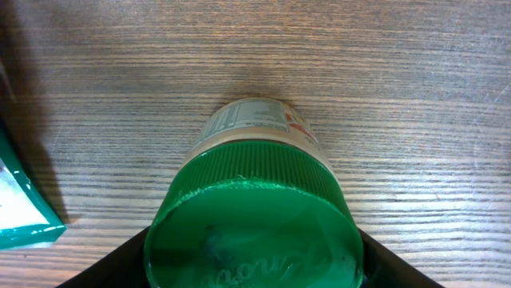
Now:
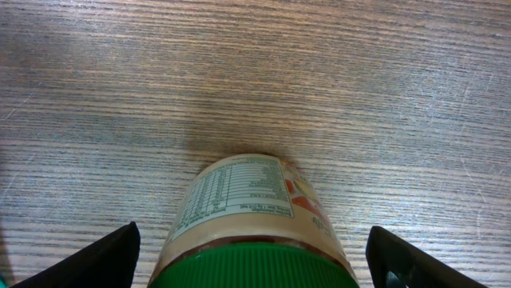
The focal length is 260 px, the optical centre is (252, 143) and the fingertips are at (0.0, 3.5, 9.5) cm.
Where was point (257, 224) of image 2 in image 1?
[257, 132]
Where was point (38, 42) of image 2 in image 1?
[73, 3]
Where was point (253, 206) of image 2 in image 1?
[256, 123]
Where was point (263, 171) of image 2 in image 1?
[266, 106]
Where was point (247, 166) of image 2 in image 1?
[253, 103]
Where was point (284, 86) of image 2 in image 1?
[284, 28]
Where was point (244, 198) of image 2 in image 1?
[249, 120]
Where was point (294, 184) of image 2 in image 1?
[292, 117]
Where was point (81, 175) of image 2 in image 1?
[114, 122]
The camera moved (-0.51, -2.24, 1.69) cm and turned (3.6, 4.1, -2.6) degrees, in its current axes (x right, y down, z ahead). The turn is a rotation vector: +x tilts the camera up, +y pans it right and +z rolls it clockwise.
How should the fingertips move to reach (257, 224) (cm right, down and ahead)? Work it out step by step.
In image 1: (257, 132)
Lens distortion: small
Without the rotation = (257, 132) rotated by (-3.6, -4.1, 2.6) degrees = (239, 148)
Disparity in y = 148 − 224 = -76 px
Pixels from centre = 148 − 143 = 5 px
Depth = (focal length × move down − pixels from centre × move ahead) / disparity = (260 × (-2.24) − 5 × 1.69) / (-76) = (-582.4 − 8.45) / (-76) = -590.85 / (-76) = 7.8 cm
Right of the camera = (x − centre x) × depth / focal length = (257 − 252) × 7.8 / 260 = 0.1 cm
Down from the camera = (y − centre y) × depth / focal length = (224 − 143) × 7.8 / 260 = 2.4 cm
Offset = (right, down, depth) − fingertips = (0.1, 2.4, 7.8) − (0.0, 3.5, 9.5) = (0.1, -1.1, -1.7) cm
If I closed now, would that point be between the fingertips? maybe
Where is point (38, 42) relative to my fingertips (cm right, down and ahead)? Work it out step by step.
In image 1: (73, 3)
Lens distortion: small
Without the rotation = (73, 3) rotated by (-3.6, -4.1, 2.6) degrees = (57, 8)
Disparity in y = 8 − 42 = -34 px
Pixels from centre = 8 − 143 = -135 px
Depth = (focal length × move down − pixels from centre × move ahead) / disparity = (260 × (-2.24) − (-135) × 1.69) / (-34) = (-582.4 − (-228.15)) / (-34) = -354.25 / (-34) = 10.4 cm
Right of the camera ≈ -8.7 cm
Down from the camera ≈ -4.1 cm
Offset = (right, down, depth) − fingertips = (-8.7, -4.1, 10.4) − (0.0, 3.5, 9.5) = (-8.7, -7.6, 0.9) cm
If I closed now, would that point be between the fingertips? no
